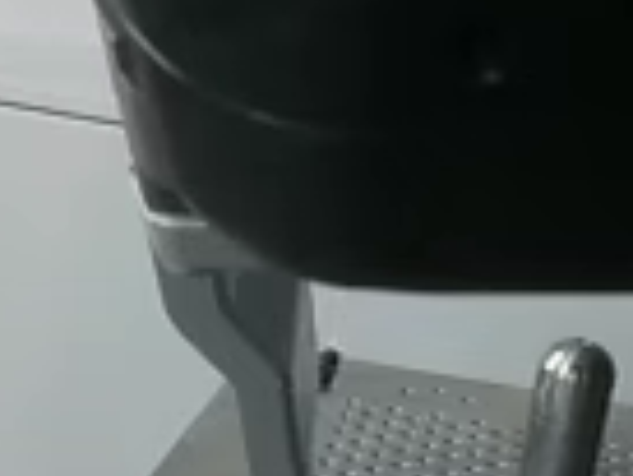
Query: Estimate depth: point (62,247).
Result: Approximately 1205 mm
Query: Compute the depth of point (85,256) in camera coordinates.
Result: Approximately 1202 mm
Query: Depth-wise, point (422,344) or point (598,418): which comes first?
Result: Point (598,418)
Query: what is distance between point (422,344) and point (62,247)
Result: Approximately 311 mm
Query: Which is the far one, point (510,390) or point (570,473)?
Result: Point (510,390)
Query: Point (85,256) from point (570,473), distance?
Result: Approximately 1024 mm
